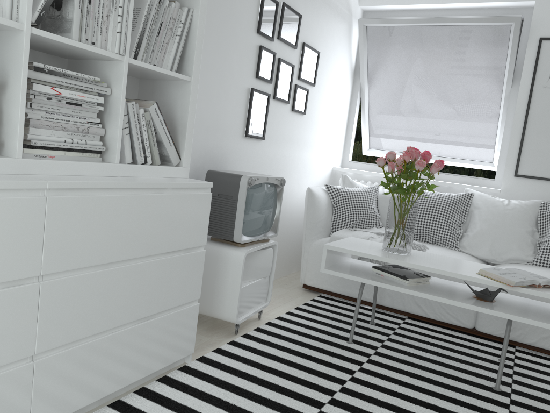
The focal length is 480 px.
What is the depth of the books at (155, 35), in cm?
190.2
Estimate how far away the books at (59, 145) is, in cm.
163.4
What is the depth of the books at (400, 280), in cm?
267.4
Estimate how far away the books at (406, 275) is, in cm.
267.6
